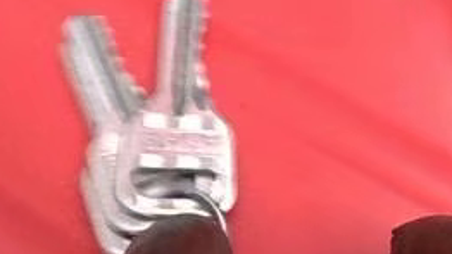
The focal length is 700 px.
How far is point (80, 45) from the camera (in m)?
0.134
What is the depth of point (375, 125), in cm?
12.8
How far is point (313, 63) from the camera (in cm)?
13.4
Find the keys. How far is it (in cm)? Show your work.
Location: (150, 147)
Endpoints: (90, 136), (215, 108)
Size in pixels = √((215 - 90)² + (136 - 108)²) = 128 px
True size ≈ 2.3 cm
Distance = focal length × true size / size in pixels = 700 × 2.3 / 128 = 12.6 cm
